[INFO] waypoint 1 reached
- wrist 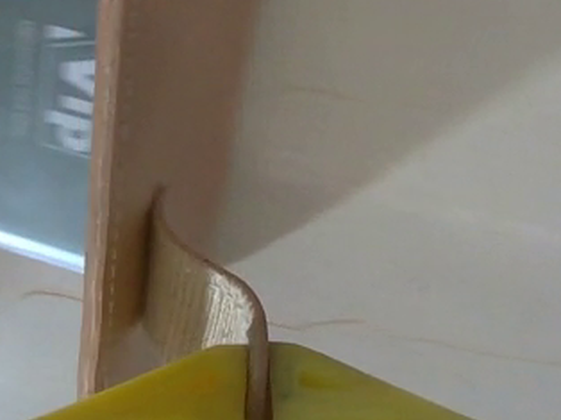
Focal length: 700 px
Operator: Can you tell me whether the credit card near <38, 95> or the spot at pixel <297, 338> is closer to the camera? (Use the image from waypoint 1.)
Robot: the credit card near <38, 95>
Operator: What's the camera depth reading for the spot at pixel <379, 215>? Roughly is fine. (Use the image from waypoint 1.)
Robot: about 0.18 metres
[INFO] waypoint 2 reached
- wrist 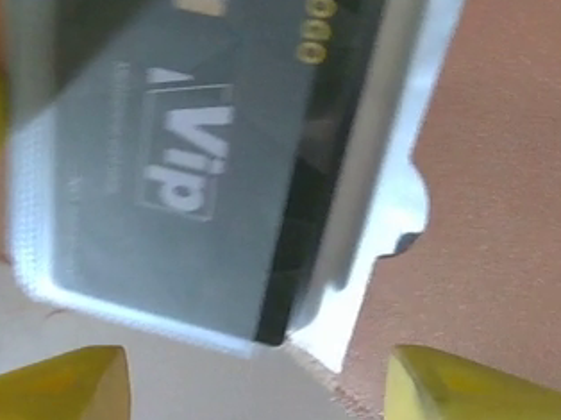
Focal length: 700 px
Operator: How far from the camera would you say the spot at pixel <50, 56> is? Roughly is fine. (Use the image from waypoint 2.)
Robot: about 0.13 metres
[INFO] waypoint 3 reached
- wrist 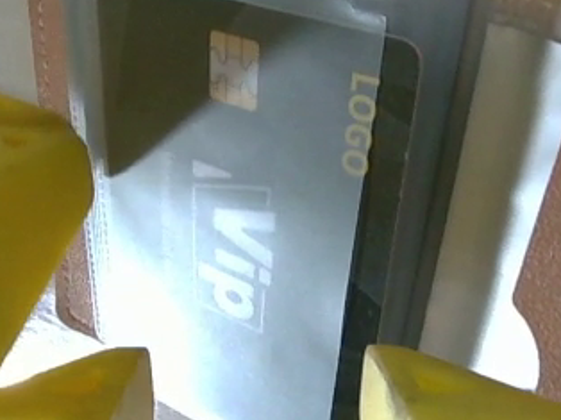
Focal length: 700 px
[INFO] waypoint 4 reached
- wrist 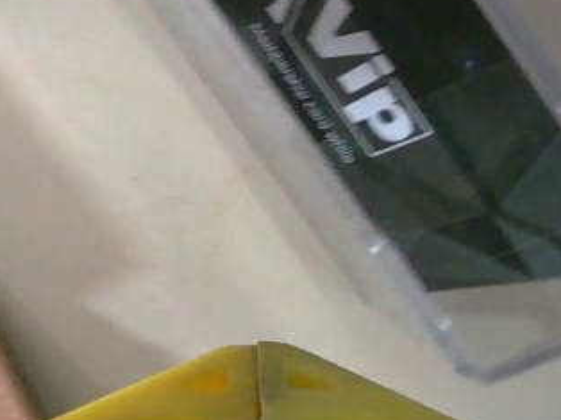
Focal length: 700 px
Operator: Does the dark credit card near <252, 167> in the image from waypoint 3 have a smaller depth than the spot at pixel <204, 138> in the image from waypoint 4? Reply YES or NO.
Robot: YES
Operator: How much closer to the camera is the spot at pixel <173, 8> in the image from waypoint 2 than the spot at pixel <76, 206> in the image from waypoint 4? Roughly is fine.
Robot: 0.03 metres
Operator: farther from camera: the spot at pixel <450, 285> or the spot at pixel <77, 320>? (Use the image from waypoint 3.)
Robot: the spot at pixel <77, 320>
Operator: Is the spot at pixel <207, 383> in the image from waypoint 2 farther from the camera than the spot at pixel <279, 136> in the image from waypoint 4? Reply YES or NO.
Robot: YES
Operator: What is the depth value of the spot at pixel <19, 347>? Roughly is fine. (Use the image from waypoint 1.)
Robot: about 0.21 metres
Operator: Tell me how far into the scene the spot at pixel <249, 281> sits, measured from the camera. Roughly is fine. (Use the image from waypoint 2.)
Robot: about 0.15 metres
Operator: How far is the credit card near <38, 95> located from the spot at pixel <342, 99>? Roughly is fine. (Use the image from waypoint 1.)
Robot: about 0.07 metres
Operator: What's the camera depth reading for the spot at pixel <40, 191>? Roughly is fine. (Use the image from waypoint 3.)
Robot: about 0.11 metres
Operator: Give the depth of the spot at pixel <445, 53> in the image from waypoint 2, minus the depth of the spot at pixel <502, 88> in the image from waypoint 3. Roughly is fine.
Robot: 0.04 metres
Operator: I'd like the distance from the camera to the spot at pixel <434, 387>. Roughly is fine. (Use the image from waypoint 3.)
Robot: about 0.08 metres
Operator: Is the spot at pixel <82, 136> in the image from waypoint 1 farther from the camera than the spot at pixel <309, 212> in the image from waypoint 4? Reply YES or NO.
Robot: YES
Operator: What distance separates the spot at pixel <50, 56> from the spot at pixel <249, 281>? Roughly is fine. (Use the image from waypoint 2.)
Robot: about 0.06 metres
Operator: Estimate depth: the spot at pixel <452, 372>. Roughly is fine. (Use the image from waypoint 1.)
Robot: about 0.19 metres
